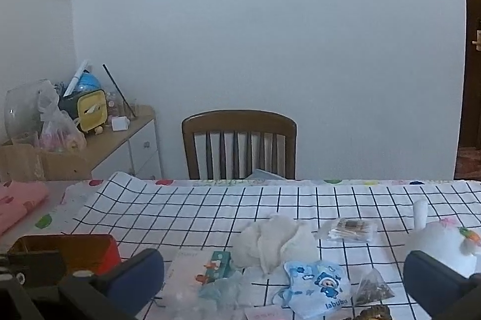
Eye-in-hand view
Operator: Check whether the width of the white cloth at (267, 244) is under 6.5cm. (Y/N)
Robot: N
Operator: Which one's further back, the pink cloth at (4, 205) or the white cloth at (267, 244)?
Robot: the pink cloth
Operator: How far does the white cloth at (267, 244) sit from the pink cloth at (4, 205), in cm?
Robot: 64.2cm
